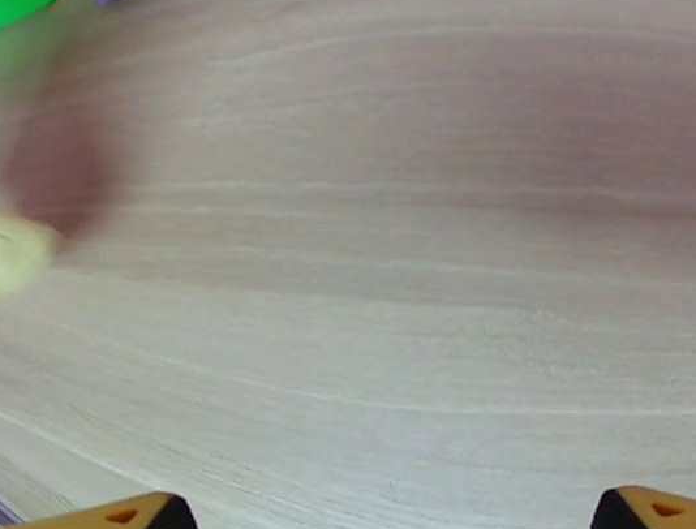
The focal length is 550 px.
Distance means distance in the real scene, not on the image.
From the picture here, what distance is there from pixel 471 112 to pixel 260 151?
118mm

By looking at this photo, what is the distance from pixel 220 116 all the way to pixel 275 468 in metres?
0.203

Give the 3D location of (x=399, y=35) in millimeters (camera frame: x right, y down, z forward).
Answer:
(26, -120, 272)

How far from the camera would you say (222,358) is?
29.6cm

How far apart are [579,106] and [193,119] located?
0.225m

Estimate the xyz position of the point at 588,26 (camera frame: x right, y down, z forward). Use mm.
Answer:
(116, -116, 230)

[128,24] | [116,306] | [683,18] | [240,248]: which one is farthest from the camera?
[128,24]

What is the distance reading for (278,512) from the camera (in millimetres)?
274

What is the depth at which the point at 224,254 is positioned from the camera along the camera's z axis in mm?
302

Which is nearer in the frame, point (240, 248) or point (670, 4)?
point (670, 4)

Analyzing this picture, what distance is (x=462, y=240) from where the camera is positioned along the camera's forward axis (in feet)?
0.814

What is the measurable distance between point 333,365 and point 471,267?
8.3cm

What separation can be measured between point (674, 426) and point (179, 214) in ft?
0.949

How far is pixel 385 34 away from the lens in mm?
275

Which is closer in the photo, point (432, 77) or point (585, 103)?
point (585, 103)

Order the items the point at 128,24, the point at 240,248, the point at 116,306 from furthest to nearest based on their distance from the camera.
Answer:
the point at 128,24, the point at 116,306, the point at 240,248

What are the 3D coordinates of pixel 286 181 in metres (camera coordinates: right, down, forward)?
(-0.033, -0.044, 0.290)

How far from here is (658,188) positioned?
21.2cm

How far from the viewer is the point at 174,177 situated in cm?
32.6

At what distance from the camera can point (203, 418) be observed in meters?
0.299

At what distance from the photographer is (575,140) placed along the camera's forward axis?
230mm

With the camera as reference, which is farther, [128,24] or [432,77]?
[128,24]
